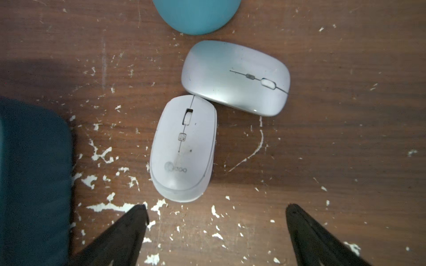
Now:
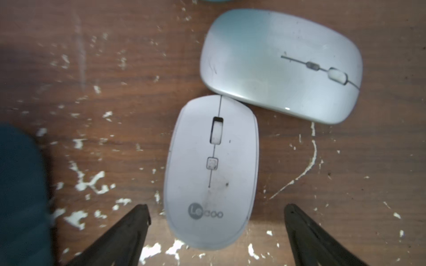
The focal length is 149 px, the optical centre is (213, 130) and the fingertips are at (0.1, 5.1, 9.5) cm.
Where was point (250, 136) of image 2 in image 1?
[210, 121]
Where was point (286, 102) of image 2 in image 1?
[235, 100]
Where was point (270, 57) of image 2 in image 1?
[224, 71]
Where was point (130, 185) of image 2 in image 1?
[129, 158]
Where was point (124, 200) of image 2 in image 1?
[124, 168]
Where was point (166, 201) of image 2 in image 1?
[151, 162]
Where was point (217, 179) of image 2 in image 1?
[184, 147]
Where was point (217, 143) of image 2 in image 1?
[187, 124]
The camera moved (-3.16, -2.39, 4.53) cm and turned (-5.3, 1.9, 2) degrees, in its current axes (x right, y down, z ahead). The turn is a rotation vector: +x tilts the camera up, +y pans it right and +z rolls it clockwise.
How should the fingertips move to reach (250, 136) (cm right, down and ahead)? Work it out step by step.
In image 1: (210, 121)
Lens distortion: small
Without the rotation = (210, 121) rotated by (5.3, -1.9, -2) degrees = (204, 107)
Shift in x = 204 − 250 = -46 px
Pixels from centre = 204 − 213 = -9 px
Depth = (focal length × move right − pixels from centre × move ahead) ÷ shift = (149 × (-3.16) − (-9) × 4.53) ÷ (-46) = (-470.84 − (-40.77)) ÷ (-46) = -430.07 ÷ (-46) = 9.3 cm
Right of the camera = (x − centre x) × depth ÷ focal length = (250 − 213) × 9.3 ÷ 149 = 2.3 cm
Down from the camera = (y − centre y) × depth ÷ focal length = (136 − 130) × 9.3 ÷ 149 = 0.4 cm
Offset = (right, down, depth) − fingertips = (2.3, 0.4, 9.3) − (0.1, 5.1, 9.5) = (2.2, -4.7, -0.2) cm
Would the fingertips close on that exact spot? no
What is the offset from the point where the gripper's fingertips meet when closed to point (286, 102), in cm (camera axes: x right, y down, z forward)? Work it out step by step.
In image 1: (235, 100)
Lens distortion: small
Without the rotation = (235, 100) rotated by (5.3, -1.9, -2) degrees = (229, 85)
Shift in x = 229 − 286 = -57 px
Pixels from centre = 229 − 213 = 16 px
Depth = (focal length × move right − pixels from centre × move ahead) ÷ shift = (149 × (-3.16) − 16 × 4.53) ÷ (-57) = (-470.84 − 72.48) ÷ (-57) = -543.32 ÷ (-57) = 9.5 cm
Right of the camera ≈ 4.7 cm
Down from the camera ≈ -1.6 cm
Offset = (right, down, depth) − fingertips = (4.7, -1.6, 9.5) − (0.1, 5.1, 9.5) = (4.6, -6.7, 0.0) cm
Would the fingertips close on that exact spot? no
